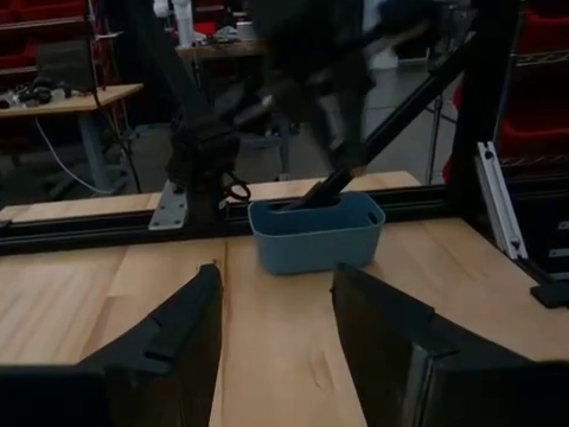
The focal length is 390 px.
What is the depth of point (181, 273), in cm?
47.8
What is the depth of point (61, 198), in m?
2.818
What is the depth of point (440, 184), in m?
0.583
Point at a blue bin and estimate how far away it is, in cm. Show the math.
Location: (308, 239)
Edges: (256, 239), (381, 227)
Size in the image = √((381 − 256)² + (239 − 227)²) = 126 px
Physical size ≈ 14.2 cm
Distance = focal length × physical size ÷ size in the image = 390 × 14.2 ÷ 126 = 44.0 cm
